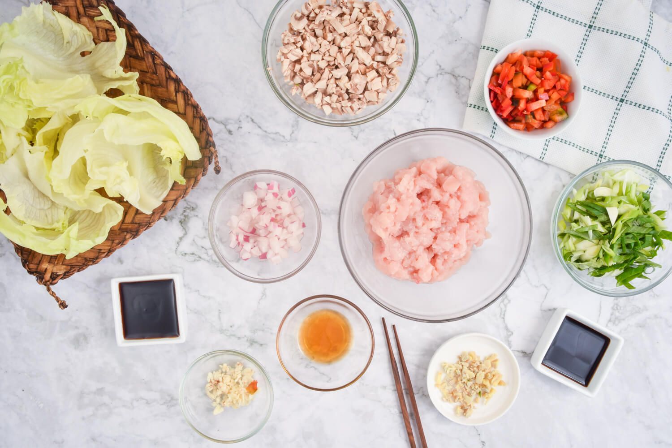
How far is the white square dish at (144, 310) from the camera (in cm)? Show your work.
Opposite edges: (112, 310), (185, 310)
True size ≈ 7.7 cm
Apparent size = 185 − 112 = 73 px
Focal length ≈ 780 px
Distance = focal length × true size ÷ apparent size = 780 × 7.7 ÷ 73 = 82.3 cm
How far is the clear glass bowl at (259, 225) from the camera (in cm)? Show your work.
Opposite edges: (208, 226), (321, 226)
True size ≈ 12.1 cm
Apparent size = 321 − 208 = 113 px
Distance = focal length × true size ÷ apparent size = 780 × 12.1 ÷ 113 = 83.5 cm
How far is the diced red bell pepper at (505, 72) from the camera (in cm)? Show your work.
Opposite edges: (505, 61), (502, 87)
True size ≈ 2.6 cm
Apparent size = √((505 − 502)² + (87 − 61)²) = 26 px
Distance = focal length × true size ÷ apparent size = 780 × 2.6 ÷ 26 = 78.0 cm
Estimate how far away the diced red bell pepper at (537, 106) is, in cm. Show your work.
Opposite edges: (526, 108), (545, 102)
True size ≈ 2.1 cm
Apparent size = √((545 − 526)² + (108 − 102)²) = 20 px
Distance = focal length × true size ÷ apparent size = 780 × 2.1 ÷ 20 = 81.9 cm
